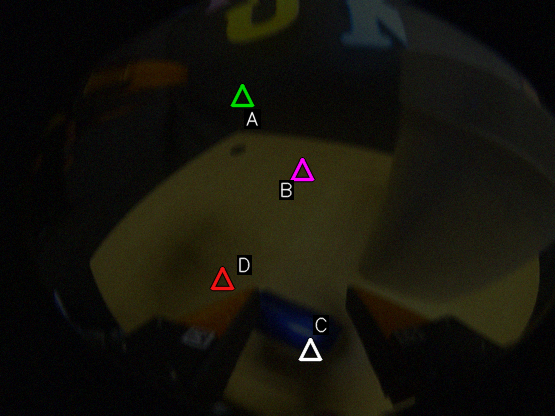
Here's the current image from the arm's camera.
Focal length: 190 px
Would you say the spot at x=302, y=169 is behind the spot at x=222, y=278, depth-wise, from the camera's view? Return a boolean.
true
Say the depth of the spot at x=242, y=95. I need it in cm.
44.8 centimetres
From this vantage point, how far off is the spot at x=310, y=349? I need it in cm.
10.4 centimetres
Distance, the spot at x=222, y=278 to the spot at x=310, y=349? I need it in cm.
14.8 centimetres
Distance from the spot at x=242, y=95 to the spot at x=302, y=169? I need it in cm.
33.2 centimetres
